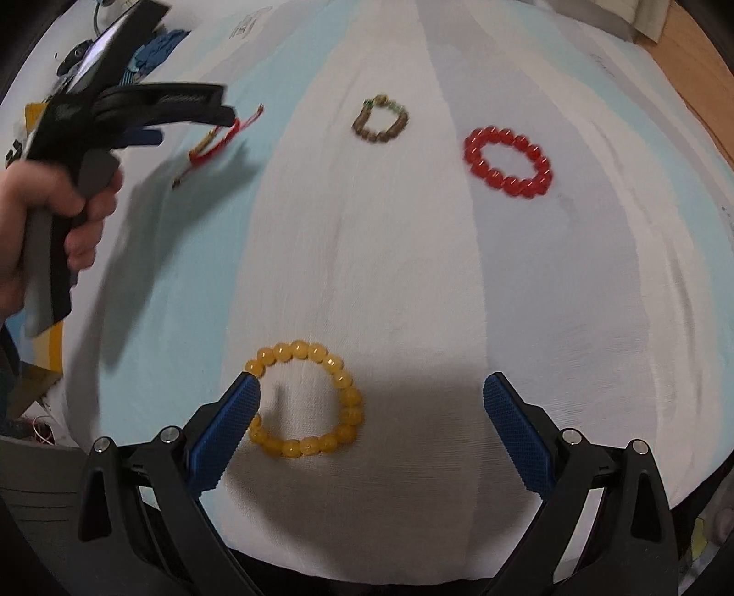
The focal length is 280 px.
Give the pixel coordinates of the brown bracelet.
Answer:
(380, 120)

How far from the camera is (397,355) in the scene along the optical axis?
14.2 centimetres

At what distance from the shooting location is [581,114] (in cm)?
22.1

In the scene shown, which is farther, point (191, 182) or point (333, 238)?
point (191, 182)

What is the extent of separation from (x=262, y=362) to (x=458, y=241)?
132mm

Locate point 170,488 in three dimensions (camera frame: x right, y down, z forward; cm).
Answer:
(-4.8, 4.5, 4.2)

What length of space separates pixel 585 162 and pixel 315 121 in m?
0.255

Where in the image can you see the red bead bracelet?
(507,161)

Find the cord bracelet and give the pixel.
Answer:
(214, 139)

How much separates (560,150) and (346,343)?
0.818 ft

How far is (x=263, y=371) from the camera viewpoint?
0.469 feet

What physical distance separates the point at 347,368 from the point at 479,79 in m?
0.348

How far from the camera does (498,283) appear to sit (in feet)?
0.498

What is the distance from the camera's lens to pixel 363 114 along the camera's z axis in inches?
8.25

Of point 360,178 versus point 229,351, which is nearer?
point 229,351

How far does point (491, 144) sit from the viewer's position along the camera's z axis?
0.193 m

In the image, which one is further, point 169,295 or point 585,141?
point 585,141

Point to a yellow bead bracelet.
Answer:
(304, 399)

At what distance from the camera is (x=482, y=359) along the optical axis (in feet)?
0.454

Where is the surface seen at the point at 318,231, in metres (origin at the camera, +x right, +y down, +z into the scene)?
(-0.035, -0.042, 0.170)

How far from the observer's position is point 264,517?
11.5cm
